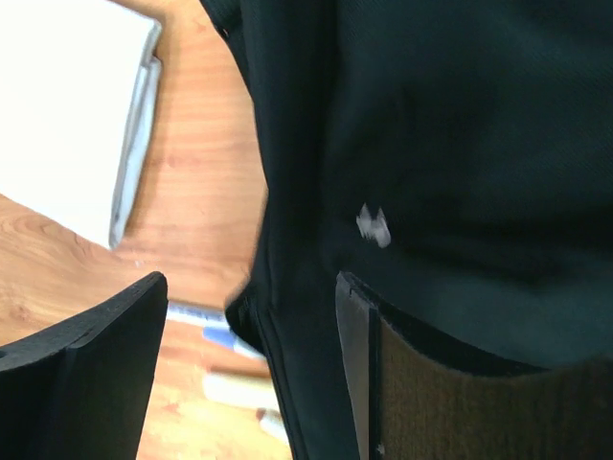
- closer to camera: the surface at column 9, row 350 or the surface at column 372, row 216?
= surface at column 9, row 350
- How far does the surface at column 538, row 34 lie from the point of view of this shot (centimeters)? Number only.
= 18.1
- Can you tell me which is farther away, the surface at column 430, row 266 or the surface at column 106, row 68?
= surface at column 106, row 68
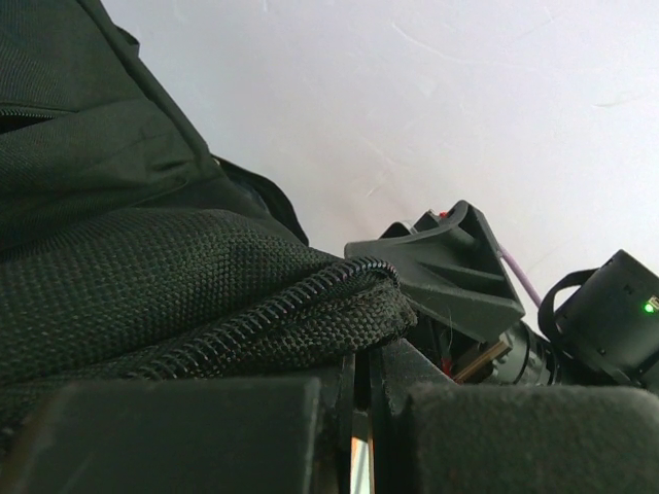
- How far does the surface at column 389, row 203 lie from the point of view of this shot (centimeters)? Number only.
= 47.2
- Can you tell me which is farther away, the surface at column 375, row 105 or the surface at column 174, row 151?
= surface at column 375, row 105
